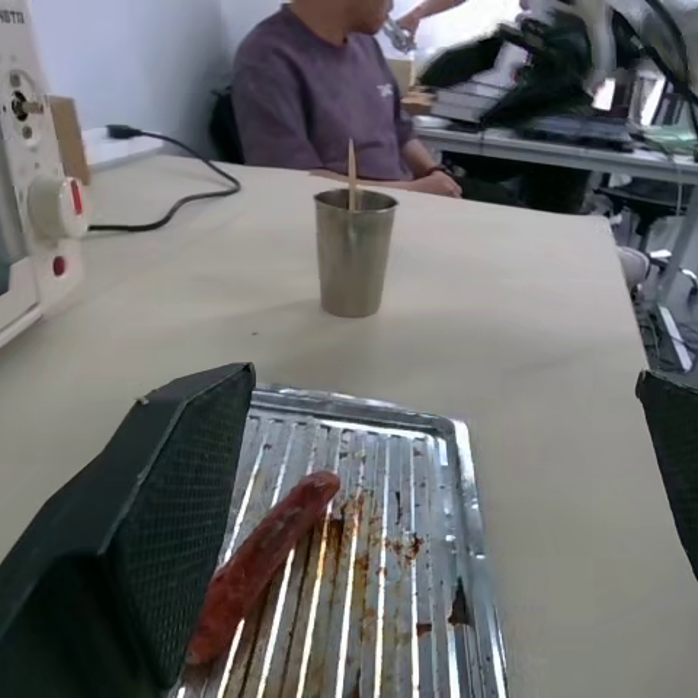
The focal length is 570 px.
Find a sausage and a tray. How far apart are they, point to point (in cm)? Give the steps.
Sausage: pixel (237, 585), depth ≈ 21.9 cm
Tray: pixel (380, 607), depth ≈ 23.1 cm
Difference in the image plane ≈ 5.6 cm
Depth difference = 23.1 − 21.9 = 1.2 cm
Total distance = √(difference in the image plane² + depth difference²) = √(5.6² + 1.2²) = 5.7 cm
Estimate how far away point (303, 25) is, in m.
1.130
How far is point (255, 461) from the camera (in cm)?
29.6
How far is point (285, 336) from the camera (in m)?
0.433
